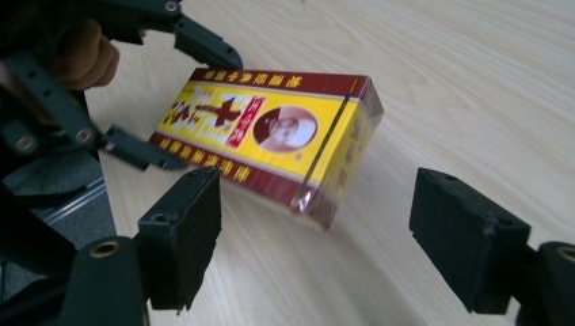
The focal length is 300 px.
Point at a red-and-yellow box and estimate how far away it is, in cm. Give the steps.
Location: (278, 125)
Edge pixels: (239, 184), (294, 72)
Size in the image = sqrt((294 - 239)^2 + (184 - 72)^2) = 125 px
Actual size: about 5.6 cm
Depth = focal length * actual size / size in the image = 300 * 5.6 / 125 = 13.4 cm
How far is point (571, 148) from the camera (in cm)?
17.1
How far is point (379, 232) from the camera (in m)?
0.174
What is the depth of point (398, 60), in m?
0.245
